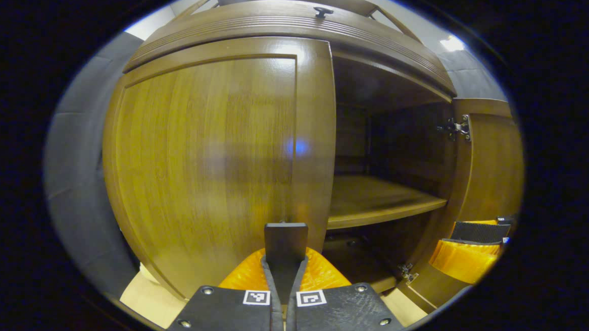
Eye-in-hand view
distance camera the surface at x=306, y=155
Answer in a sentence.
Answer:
Relative to the camera, the surface at x=306, y=155 sits at a depth of 11.5 centimeters.
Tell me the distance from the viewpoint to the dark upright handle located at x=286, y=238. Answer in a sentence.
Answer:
Looking through the camera, the dark upright handle located at x=286, y=238 is about 9.6 centimeters away.
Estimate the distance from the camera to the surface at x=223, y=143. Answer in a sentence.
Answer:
The surface at x=223, y=143 appears at a camera distance of 11.0 centimeters.
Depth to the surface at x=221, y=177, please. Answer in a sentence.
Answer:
From where the picture was taken, the surface at x=221, y=177 is about 11.3 centimeters away.
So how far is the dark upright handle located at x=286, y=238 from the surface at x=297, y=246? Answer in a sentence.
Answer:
As the crow flies, the dark upright handle located at x=286, y=238 to the surface at x=297, y=246 is 1.1 centimeters.
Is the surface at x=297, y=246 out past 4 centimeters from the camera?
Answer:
Yes.
